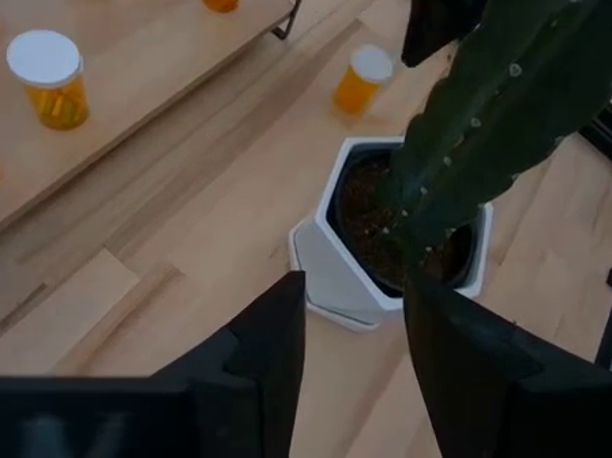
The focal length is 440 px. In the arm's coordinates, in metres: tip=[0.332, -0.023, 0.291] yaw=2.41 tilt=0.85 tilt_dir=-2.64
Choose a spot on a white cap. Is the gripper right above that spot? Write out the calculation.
White cap: pixel (42, 56)
Spot straight below the gripper: (207, 386)
Gap right in the image ≈ -0.148 m
Gap up in the image ≈ 0.201 m
Image right, in the arm's axes = (cos(yaw), sin(yaw)) = (cos(2.41), sin(2.41)) = (-0.744, 0.668)
Image up, in the arm's axes = (-sin(yaw), cos(yaw)) = (-0.668, -0.744)
Move = gap right × image right + gap up × image up = -0.148 × (-0.744, 0.668) + 0.201 × (-0.668, -0.744) = (-0.024, -0.248) m
New position = tip + move = (0.332, -0.023) + (-0.024, -0.248) = (0.308, -0.271) m
Distance to move = √((-0.024)² + (-0.248)²) = 0.249 m
Lined up (within 0.02 m)? 0.249 ≥ 0.02, so no
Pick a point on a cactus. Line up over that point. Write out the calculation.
Cactus: pixel (577, 21)
Spot straight below the gripper: (207, 386)
Gap right in the image ≈ 0.078 m
Gap up in the image ≈ 0.101 m
Image right, in the arm's axes = (cos(yaw), sin(yaw)) = (cos(2.41), sin(2.41)) = (-0.744, 0.668)
Image up, in the arm's axes = (-sin(yaw), cos(yaw)) = (-0.668, -0.744)
Move = gap right × image right + gap up × image up = 0.078 × (-0.744, 0.668) + 0.101 × (-0.668, -0.744) = (-0.126, -0.023) m
New position = tip + move = (0.332, -0.023) + (-0.126, -0.023) = (0.206, -0.046) m
Distance to move = √((-0.126)² + (-0.023)²) = 0.128 m
Already lined up (within 0.02 m)? 0.128 ≥ 0.02, so no
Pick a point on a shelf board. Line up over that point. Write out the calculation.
Shelf board: pixel (156, 42)
Spot straight below the gripper: (207, 386)
Gap right in the image ≈ -0.086 m
Gap up in the image ≈ 0.296 m
Image right, in the arm's axes = (cos(yaw), sin(yaw)) = (cos(2.41), sin(2.41)) = (-0.744, 0.668)
Image up, in the arm's axes = (-sin(yaw), cos(yaw)) = (-0.668, -0.744)
Move = gap right × image right + gap up × image up = -0.086 × (-0.744, 0.668) + 0.296 × (-0.668, -0.744) = (-0.134, -0.278) m
New position = tip + move = (0.332, -0.023) + (-0.134, -0.278) = (0.198, -0.301) m
Distance to move = √((-0.134)² + (-0.278)²) = 0.309 m
Already lined up (within 0.02 m)? 0.309 ≥ 0.02, so no
